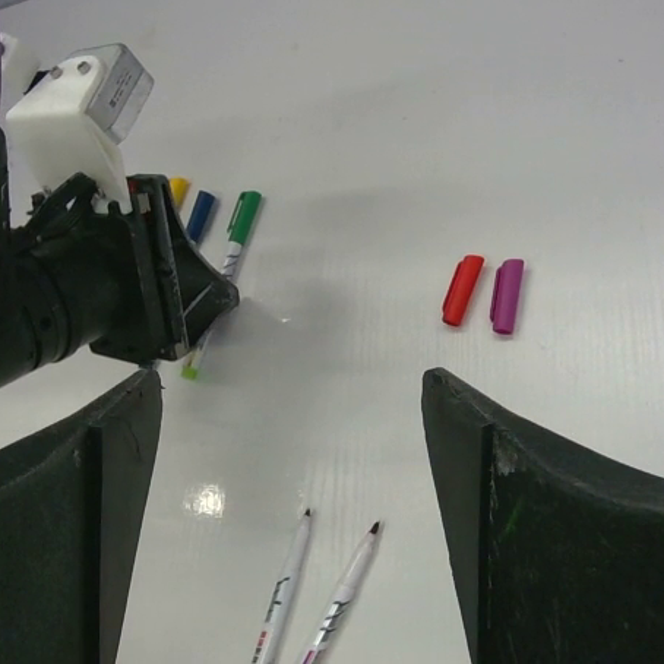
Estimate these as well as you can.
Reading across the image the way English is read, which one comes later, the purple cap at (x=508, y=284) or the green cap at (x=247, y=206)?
The purple cap.

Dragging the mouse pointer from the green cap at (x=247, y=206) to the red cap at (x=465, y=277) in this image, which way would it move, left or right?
Right.

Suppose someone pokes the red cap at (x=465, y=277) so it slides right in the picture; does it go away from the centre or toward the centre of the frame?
Away from the centre.

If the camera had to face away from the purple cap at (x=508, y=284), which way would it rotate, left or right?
Left.

